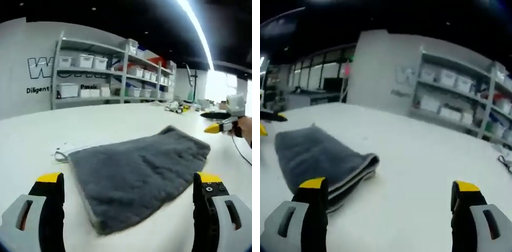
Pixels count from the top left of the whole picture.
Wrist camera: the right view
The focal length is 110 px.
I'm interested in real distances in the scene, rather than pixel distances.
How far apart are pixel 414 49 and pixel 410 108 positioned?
1.55m

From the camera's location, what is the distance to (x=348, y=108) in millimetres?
908

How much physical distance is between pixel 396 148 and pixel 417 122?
1.618 ft

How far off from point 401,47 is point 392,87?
108.5cm

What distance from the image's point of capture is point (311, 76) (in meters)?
3.87

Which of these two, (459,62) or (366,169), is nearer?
(366,169)

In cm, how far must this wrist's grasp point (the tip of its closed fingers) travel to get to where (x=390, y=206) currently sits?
9.4

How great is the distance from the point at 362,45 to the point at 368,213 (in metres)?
3.25

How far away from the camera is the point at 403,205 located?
17.1cm

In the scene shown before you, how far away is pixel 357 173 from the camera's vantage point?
17.4cm

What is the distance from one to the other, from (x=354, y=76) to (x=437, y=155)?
9.344ft

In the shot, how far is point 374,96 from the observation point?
2.71 m

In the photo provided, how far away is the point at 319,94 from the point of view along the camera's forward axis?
198.1cm

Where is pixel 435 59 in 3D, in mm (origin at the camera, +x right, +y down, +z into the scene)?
(945, -1312, 1735)

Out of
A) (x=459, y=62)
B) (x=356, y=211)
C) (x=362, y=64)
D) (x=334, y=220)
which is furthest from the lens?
(x=362, y=64)

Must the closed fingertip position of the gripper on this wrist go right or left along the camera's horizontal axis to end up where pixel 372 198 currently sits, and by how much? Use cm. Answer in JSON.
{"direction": "left", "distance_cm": 3.7}

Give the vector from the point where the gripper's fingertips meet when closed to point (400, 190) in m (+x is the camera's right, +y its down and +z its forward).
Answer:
(0.019, 0.075, 0.083)

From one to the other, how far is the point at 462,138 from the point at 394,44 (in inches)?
104.55

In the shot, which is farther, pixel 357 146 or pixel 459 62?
pixel 459 62

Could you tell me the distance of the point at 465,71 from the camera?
69.36 inches

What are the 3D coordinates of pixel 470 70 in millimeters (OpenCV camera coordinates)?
(1658, -1134, 1532)

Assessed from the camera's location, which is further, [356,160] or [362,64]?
[362,64]

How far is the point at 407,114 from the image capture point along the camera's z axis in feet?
8.49

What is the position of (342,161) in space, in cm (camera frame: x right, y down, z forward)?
(-9.0, 7.3, 20.9)

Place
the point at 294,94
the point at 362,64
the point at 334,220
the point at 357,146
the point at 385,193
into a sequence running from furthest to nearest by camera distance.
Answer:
the point at 362,64
the point at 294,94
the point at 357,146
the point at 385,193
the point at 334,220

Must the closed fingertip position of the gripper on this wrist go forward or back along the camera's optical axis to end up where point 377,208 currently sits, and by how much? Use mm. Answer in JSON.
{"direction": "forward", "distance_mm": 32}

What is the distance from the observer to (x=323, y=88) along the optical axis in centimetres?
348.1
